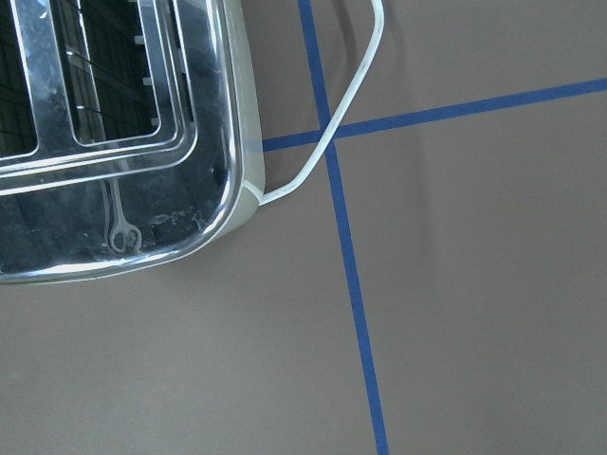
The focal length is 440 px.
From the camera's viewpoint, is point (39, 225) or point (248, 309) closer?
point (39, 225)

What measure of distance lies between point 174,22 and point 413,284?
0.922ft

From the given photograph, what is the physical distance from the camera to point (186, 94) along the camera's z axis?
188 mm

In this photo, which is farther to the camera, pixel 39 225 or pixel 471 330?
pixel 471 330

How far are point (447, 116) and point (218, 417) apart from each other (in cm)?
32.8

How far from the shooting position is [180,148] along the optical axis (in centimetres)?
19.0

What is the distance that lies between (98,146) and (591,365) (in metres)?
0.43

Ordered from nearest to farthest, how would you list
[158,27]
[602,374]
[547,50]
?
[158,27]
[547,50]
[602,374]

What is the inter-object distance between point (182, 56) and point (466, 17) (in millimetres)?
273

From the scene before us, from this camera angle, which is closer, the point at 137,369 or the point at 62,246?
the point at 62,246

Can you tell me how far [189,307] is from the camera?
0.38 metres

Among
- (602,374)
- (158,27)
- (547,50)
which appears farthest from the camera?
(602,374)

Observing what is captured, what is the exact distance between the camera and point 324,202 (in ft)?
1.23

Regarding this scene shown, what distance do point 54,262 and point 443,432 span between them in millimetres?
353

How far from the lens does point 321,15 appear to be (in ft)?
1.18

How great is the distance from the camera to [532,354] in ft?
1.28

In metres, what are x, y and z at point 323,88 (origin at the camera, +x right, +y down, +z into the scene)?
(0.017, -0.117, 0.365)

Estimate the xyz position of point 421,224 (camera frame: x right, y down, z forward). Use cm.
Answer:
(10.1, -0.4, 37.7)

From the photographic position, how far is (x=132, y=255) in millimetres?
195

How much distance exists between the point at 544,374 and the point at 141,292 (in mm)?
362

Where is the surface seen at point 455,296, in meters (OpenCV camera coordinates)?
(0.132, 0.058, 0.383)

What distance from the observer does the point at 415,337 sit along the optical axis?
38.6 centimetres

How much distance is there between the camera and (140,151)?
0.618 feet
